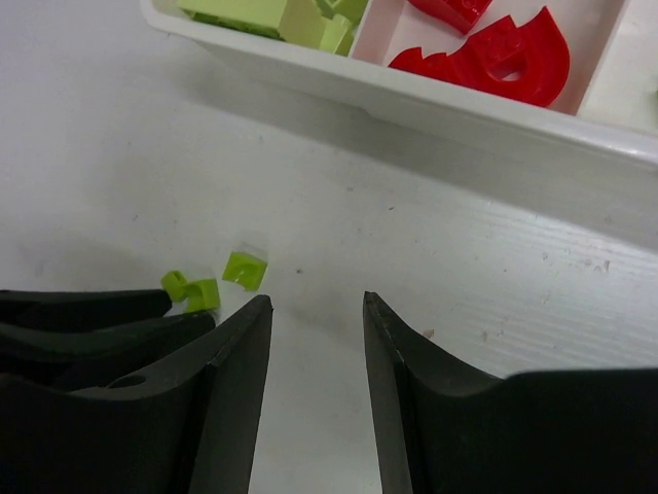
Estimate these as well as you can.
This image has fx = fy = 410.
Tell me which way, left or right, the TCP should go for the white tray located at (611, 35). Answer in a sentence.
Compared with the jaws, the white tray is off to the right.
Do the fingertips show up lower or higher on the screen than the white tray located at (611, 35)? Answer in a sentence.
The fingertips are lower in the image.
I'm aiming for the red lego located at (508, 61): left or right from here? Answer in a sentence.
The lateral correction needed for the red lego located at (508, 61) is to the right.
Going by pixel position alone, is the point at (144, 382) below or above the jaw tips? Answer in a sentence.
In the frame, the point at (144, 382) is below the jaw tips.
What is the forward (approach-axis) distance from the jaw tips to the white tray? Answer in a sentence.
The approach-axis offset between the TCP and the white tray is 7.9 cm.
